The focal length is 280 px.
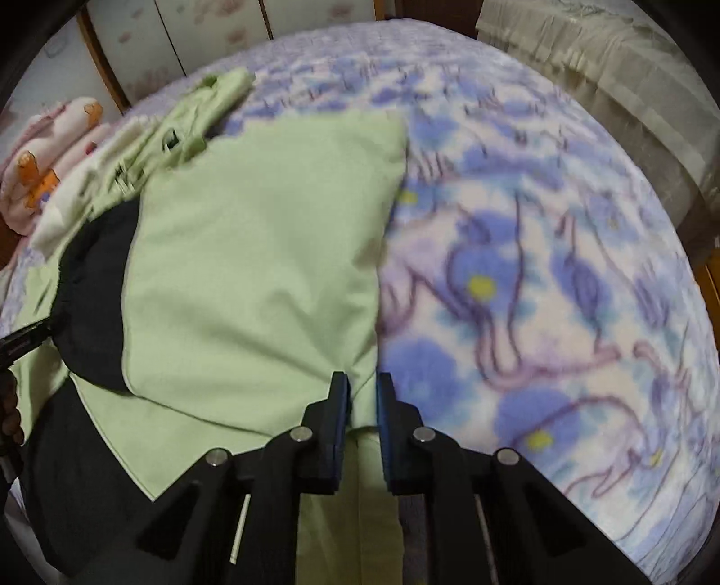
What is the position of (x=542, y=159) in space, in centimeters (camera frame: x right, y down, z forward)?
(14.3, -11.9, 15.8)

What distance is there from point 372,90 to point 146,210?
256 millimetres

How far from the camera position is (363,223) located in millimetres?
138

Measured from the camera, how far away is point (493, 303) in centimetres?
12.2

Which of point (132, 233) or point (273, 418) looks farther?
point (132, 233)

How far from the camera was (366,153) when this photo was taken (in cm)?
15.5

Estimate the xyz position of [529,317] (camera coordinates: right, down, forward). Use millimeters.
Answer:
(81, 3, 116)

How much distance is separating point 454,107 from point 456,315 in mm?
207

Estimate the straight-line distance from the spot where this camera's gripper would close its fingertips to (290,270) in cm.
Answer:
6.7

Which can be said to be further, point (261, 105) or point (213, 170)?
point (261, 105)

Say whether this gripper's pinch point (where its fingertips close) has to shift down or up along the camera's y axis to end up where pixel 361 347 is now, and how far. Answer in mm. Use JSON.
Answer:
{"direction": "up", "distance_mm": 21}

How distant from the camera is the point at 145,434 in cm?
11.3

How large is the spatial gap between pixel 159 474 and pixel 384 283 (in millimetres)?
167

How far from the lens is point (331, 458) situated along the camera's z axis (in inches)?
2.80

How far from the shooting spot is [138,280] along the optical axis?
159 millimetres

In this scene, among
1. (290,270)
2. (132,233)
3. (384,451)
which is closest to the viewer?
(384,451)

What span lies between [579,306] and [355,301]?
119 millimetres

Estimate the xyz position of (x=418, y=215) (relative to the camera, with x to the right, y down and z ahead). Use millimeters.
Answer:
(33, -55, 150)

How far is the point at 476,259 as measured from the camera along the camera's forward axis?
13.2cm

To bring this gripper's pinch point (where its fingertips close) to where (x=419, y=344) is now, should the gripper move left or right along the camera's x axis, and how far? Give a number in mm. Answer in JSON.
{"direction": "right", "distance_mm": 25}

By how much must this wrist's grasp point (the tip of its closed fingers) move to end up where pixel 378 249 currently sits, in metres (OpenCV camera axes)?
(0.008, -0.068, 0.012)

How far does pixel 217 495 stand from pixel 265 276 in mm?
107

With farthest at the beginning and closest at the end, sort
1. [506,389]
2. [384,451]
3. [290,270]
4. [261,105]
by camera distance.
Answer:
[261,105], [290,270], [506,389], [384,451]

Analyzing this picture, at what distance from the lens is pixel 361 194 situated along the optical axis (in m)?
0.14

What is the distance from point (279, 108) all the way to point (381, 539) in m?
0.38

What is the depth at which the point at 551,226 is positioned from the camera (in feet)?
0.44
